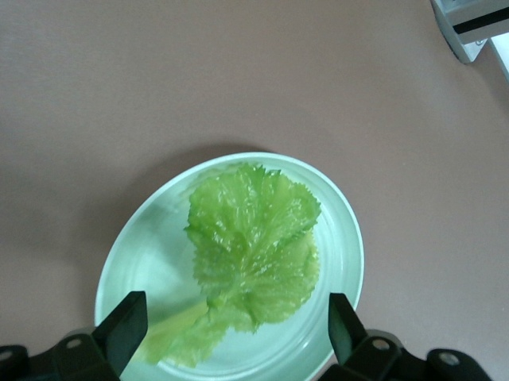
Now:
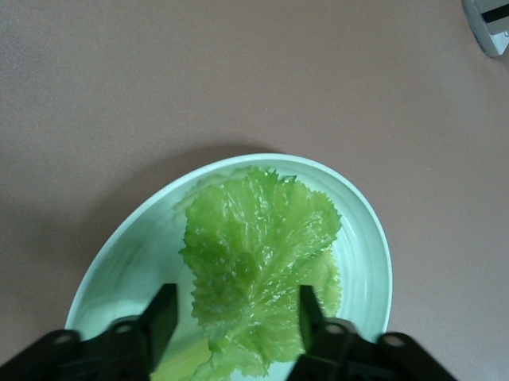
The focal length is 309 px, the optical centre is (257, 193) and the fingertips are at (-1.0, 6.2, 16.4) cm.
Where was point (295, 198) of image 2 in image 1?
[279, 188]
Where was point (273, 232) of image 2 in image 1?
[261, 216]
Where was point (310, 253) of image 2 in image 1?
[292, 234]
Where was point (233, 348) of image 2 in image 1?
[227, 309]
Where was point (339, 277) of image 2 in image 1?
[317, 255]
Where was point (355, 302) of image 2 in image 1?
[332, 276]
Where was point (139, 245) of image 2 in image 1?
[153, 224]
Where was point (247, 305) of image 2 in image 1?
[238, 273]
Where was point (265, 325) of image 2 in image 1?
[254, 292]
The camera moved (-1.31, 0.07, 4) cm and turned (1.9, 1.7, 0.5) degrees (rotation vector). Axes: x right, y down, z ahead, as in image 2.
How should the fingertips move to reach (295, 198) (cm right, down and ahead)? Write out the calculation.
Same point in image 1: (279, 188)
Lens distortion: small
Corrected for the turn = (279, 188) rotated by (-1.9, -1.7, -0.5) degrees = (270, 198)
Disparity in x = 270 − 295 = -25 px
Pixels from centre = 270 − 257 = 13 px
Depth = (focal length × move right − pixels from centre × move ahead) ÷ disparity = (309 × (-1.31) − 13 × 4) ÷ (-25) = (-404.79 − 52) ÷ (-25) = -456.79 ÷ (-25) = 18.3 cm
Right of the camera = (x − centre x) × depth ÷ focal length = (295 − 257) × 18.3 ÷ 309 = 2.3 cm
Down from the camera = (y − centre y) × depth ÷ focal length = (198 − 193) × 18.3 ÷ 309 = 0.3 cm
Offset = (right, down, depth) − fingertips = (2.3, 0.3, 18.3) − (-1.0, 6.2, 16.4) = (3.3, -5.9, 1.9) cm
Between the fingers? no
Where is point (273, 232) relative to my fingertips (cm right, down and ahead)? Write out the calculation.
Same point in image 1: (261, 216)
Lens distortion: small
Corrected for the turn = (261, 216) rotated by (-1.9, -1.7, -0.5) degrees = (252, 226)
Disparity in x = 252 − 273 = -21 px
Pixels from centre = 252 − 257 = -5 px
Depth = (focal length × move right − pixels from centre × move ahead) ÷ disparity = (309 × (-1.31) − (-5) × 4) ÷ (-21) = (-404.79 − (-20)) ÷ (-21) = -384.79 ÷ (-21) = 18.3 cm
Right of the camera = (x − centre x) × depth ÷ focal length = (273 − 257) × 18.3 ÷ 309 = 0.9 cm
Down from the camera = (y − centre y) × depth ÷ focal length = (232 − 193) × 18.3 ÷ 309 = 2.3 cm
Offset = (right, down, depth) − fingertips = (0.9, 2.3, 18.3) − (-1.0, 6.2, 16.4) = (1.9, -3.9, 1.9) cm
Between the fingers? no
